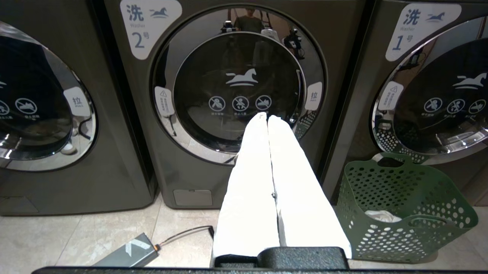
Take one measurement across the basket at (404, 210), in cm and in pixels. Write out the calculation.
Physical span ≈ 40.4 cm
Opposite edges: (383, 152), (423, 258)
Span in pixels = √((423 - 383)² + (258 - 152)²) = 113 px
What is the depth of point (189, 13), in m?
0.613
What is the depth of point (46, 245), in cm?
99.4
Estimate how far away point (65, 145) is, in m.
0.845
